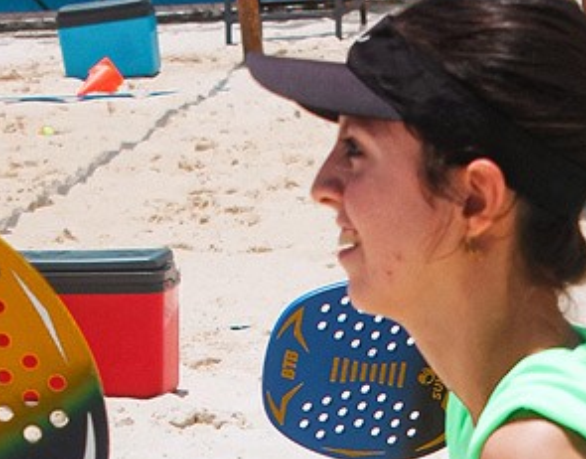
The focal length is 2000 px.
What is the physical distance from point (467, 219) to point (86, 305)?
3793mm

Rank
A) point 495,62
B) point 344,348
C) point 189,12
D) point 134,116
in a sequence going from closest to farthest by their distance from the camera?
point 495,62 → point 344,348 → point 134,116 → point 189,12

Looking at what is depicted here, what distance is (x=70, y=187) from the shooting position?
7820 mm

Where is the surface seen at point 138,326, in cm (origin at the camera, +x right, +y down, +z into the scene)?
(-41, 26, 525)

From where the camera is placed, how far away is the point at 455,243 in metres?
1.57

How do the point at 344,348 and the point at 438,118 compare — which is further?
the point at 344,348

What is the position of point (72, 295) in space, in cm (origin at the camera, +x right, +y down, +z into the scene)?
(-58, 17, 528)

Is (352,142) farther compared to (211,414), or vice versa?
(211,414)

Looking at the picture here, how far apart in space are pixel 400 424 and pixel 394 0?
1179 cm

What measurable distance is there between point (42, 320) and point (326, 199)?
270mm

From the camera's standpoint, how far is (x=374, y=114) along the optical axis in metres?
1.56

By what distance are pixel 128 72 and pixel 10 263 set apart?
9130 mm

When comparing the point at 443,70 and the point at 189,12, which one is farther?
the point at 189,12

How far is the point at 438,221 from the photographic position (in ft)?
5.12

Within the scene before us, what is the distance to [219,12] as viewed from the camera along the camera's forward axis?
1366 cm

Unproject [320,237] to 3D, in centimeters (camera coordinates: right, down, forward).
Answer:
(9, 3, 681)

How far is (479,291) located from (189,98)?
8279mm

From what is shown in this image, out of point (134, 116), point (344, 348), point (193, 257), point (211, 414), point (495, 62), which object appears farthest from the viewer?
point (134, 116)

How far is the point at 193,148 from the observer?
842cm

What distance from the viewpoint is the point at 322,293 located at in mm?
2225

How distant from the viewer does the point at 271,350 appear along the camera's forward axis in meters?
2.22

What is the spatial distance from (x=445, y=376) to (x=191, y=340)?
4216 millimetres

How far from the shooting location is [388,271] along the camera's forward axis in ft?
5.20
